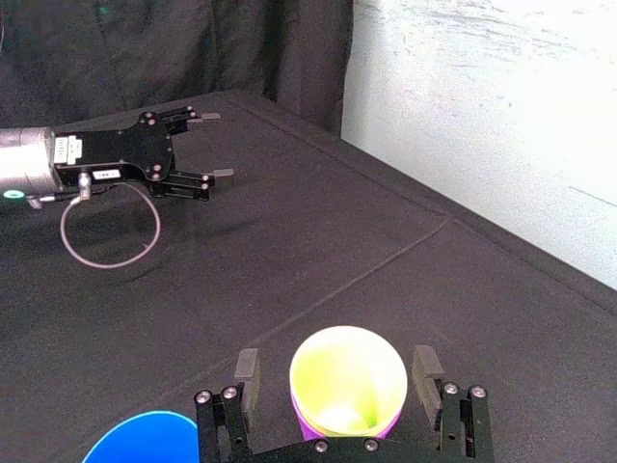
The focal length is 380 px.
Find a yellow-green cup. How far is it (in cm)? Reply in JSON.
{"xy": [348, 375], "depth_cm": 23.8}
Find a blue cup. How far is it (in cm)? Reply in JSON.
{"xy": [152, 436], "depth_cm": 20.8}
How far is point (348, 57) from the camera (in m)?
0.804
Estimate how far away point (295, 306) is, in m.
0.364
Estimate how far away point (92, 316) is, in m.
0.350
